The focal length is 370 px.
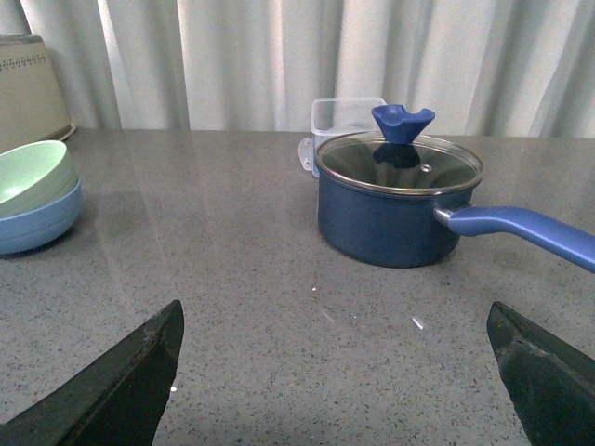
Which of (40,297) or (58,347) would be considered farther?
(40,297)

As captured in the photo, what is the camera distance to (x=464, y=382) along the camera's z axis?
26.0cm

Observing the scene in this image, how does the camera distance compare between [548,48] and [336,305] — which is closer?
[336,305]

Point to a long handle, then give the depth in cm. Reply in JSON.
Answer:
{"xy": [525, 231], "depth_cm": 26.1}

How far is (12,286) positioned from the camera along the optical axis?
0.348m

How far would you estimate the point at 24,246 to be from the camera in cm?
37.5

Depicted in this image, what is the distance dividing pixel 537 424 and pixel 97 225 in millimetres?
474

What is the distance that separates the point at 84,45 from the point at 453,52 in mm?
721

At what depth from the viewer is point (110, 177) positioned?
572 mm

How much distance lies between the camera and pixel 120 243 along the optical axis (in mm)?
411

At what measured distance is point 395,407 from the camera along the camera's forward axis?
0.799ft

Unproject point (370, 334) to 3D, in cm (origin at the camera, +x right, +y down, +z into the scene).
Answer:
(5.9, 8.6, 29.9)

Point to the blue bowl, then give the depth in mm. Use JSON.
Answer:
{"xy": [40, 224], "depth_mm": 369}

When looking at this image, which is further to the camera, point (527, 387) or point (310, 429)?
point (310, 429)

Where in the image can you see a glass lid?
(398,175)

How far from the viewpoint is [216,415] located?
240 millimetres

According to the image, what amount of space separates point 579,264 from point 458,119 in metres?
0.577

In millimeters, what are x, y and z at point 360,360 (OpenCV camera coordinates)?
(47, 100, 276)

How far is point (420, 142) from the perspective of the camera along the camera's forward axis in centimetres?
41.4

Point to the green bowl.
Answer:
(30, 176)

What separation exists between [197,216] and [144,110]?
44.2 centimetres
